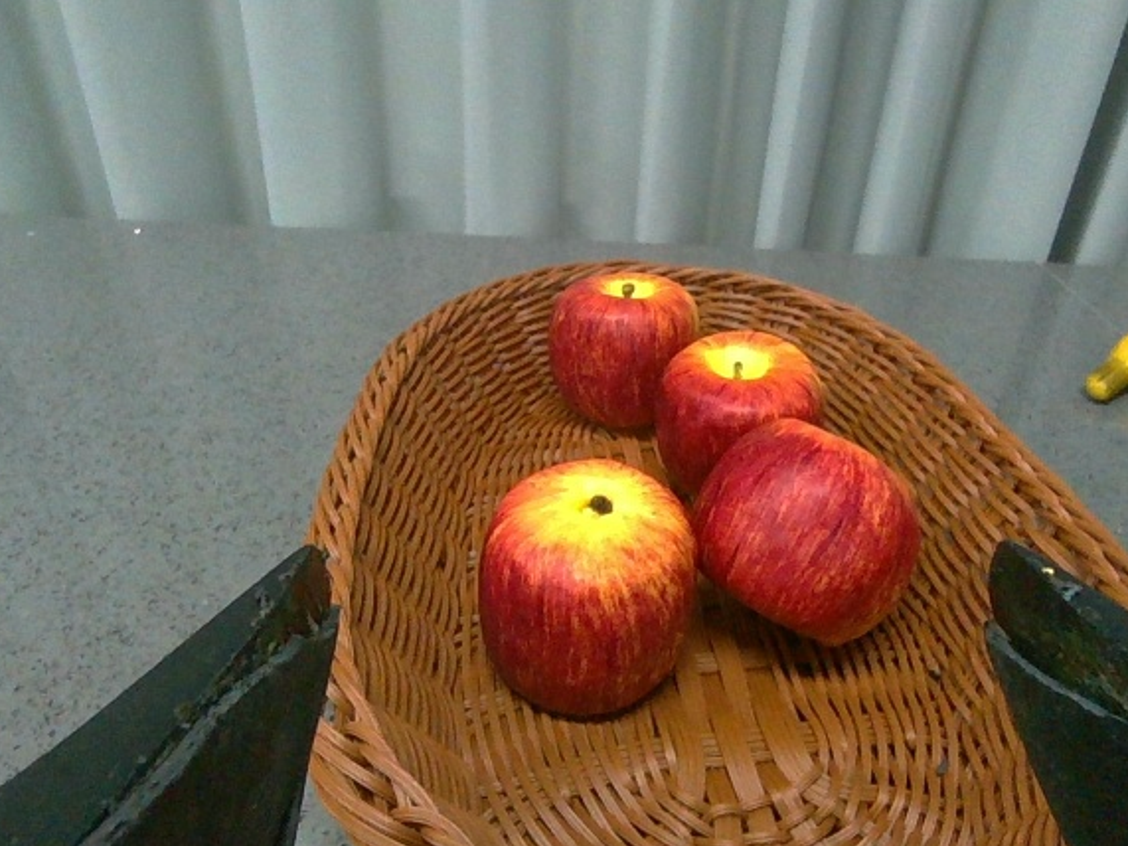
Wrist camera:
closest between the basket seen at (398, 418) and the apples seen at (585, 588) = apples
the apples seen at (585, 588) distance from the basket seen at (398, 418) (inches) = 5
